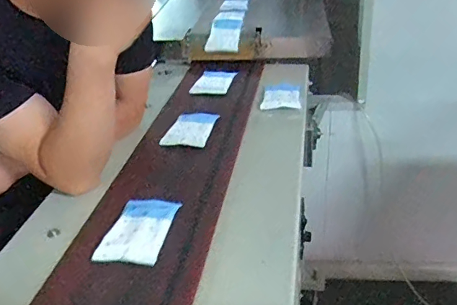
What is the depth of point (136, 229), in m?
0.65
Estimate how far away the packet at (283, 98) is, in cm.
102.2
